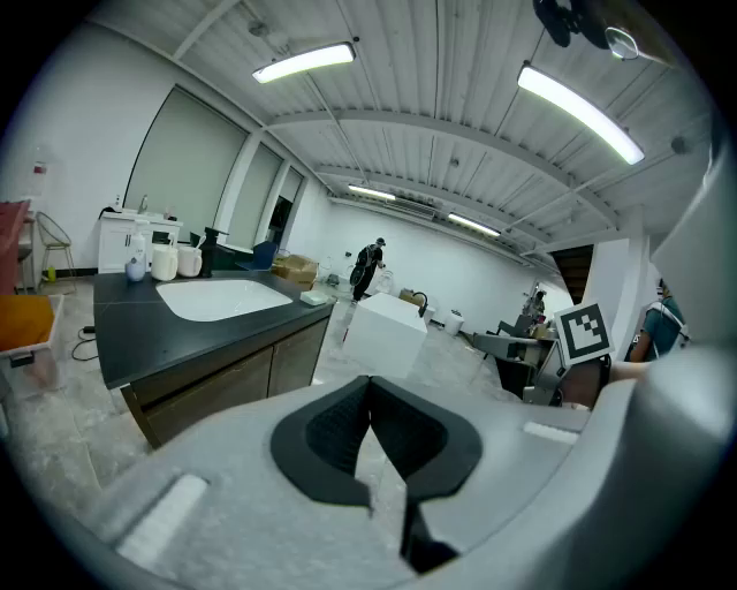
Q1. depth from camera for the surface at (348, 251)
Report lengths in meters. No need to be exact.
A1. Somewhere near 5.00m.

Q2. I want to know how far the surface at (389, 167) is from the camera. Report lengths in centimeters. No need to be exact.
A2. The surface at (389, 167) sits about 298cm away.

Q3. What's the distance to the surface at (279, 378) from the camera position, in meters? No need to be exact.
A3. It's 0.55m away.

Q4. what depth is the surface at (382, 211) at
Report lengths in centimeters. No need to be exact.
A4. I'd estimate 451cm.

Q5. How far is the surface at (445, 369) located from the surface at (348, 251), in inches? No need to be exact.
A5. roughly 156in

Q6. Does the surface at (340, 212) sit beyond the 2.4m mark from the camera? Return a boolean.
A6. true

